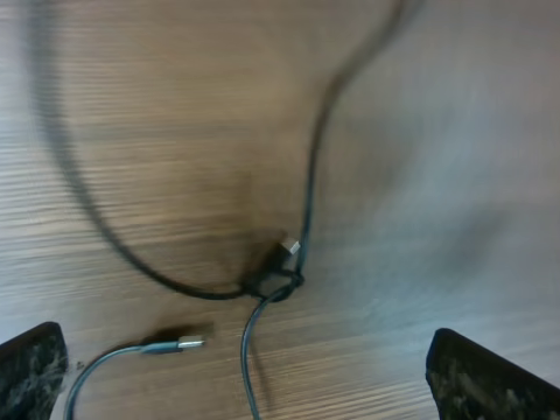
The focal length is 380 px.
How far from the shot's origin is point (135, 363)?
207mm

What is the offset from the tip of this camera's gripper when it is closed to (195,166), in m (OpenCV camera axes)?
(-0.034, -0.056, 0.093)

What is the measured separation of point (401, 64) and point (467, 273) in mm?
148

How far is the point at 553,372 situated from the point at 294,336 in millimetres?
242

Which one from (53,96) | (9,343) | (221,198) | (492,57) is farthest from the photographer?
(492,57)

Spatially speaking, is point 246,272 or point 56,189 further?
point 246,272

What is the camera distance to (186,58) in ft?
0.57

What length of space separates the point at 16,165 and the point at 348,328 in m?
0.21

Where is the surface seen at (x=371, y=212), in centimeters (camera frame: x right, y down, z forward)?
(5.3, 0.2, 22.8)

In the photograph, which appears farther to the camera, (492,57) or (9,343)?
(492,57)

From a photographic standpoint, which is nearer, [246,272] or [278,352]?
[246,272]

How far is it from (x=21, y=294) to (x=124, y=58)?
12.5 centimetres

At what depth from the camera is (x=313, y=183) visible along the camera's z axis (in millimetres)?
211

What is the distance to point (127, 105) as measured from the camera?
170 millimetres

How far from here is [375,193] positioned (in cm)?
22.5

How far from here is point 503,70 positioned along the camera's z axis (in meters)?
0.23

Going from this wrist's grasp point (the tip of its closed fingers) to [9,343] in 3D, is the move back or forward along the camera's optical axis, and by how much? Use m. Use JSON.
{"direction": "back", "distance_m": 0.022}

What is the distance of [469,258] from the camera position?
0.26m

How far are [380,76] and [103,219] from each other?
0.16m

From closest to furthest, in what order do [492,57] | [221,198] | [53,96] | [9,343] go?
1. [9,343]
2. [53,96]
3. [221,198]
4. [492,57]

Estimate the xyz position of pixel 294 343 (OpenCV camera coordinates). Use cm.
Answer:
(0.9, 8.3, 23.7)

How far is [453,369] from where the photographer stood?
0.09 metres

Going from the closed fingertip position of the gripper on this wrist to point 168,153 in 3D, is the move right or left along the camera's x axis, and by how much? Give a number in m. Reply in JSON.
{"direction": "left", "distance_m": 0.046}

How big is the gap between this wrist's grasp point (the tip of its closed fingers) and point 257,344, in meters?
0.14

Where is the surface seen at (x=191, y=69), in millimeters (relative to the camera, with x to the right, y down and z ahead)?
(-42, -66, 175)

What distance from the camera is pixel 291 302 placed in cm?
22.8

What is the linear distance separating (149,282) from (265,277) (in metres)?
0.06
